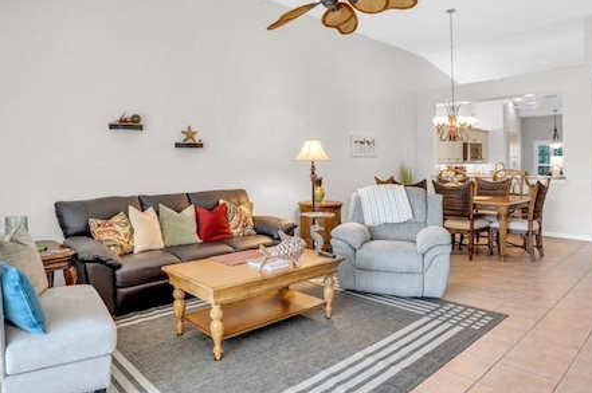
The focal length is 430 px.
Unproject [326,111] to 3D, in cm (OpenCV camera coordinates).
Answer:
(45, -128, 638)

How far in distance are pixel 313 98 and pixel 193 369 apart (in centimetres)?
440

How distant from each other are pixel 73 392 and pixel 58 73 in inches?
118

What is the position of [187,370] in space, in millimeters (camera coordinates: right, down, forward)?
(-666, 1049, 2625)

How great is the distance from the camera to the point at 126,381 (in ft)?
8.19

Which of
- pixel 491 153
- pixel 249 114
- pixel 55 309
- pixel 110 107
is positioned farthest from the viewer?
pixel 491 153

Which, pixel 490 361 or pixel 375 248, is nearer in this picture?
pixel 490 361

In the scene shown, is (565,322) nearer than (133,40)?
Yes

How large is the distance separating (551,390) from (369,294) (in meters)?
1.72

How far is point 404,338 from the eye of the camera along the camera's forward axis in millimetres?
3108

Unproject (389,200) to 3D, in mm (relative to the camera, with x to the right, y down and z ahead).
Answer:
(933, 29, 4388)

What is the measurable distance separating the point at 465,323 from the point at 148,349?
7.63 feet

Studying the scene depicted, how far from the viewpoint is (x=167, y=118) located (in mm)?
4626

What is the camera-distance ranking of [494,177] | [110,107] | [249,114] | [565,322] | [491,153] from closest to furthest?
[565,322] < [110,107] < [249,114] < [494,177] < [491,153]

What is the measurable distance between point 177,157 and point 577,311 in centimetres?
400

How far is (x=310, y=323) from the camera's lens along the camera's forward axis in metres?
3.34

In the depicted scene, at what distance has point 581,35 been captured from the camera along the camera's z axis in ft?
22.8

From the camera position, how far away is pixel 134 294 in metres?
3.50

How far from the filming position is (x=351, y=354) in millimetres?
2858

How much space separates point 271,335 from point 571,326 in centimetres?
221

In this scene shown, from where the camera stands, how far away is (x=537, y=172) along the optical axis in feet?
44.4

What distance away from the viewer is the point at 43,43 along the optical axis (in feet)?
12.3

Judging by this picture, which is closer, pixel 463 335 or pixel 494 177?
pixel 463 335
